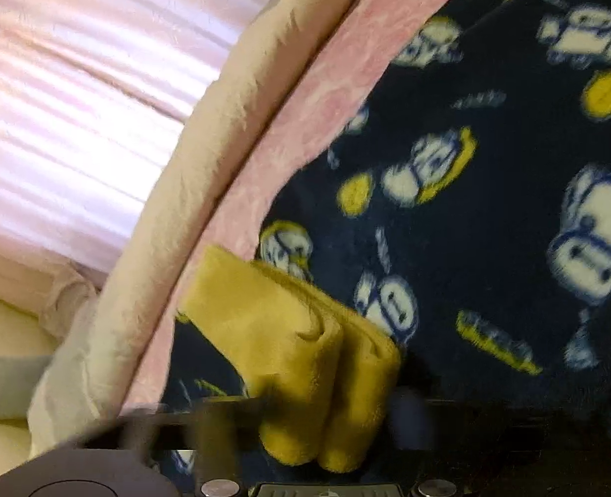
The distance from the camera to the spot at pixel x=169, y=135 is 159cm.
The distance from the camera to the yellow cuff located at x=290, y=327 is 12cm.
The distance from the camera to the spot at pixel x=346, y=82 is 36cm.
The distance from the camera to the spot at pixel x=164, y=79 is 146cm.
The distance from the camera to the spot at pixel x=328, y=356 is 12cm.
